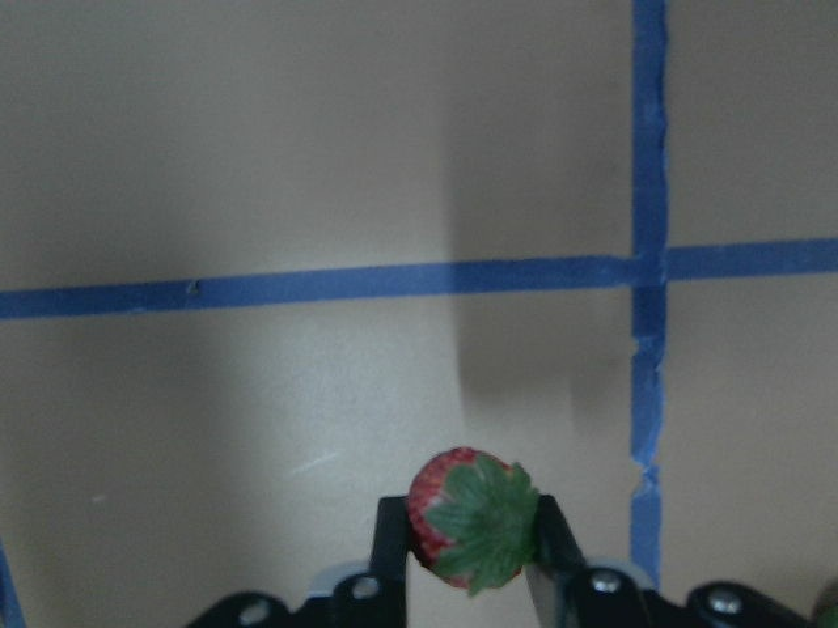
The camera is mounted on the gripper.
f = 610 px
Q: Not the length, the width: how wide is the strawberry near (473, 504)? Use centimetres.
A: 2.9
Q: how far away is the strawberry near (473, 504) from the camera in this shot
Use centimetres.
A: 13.9
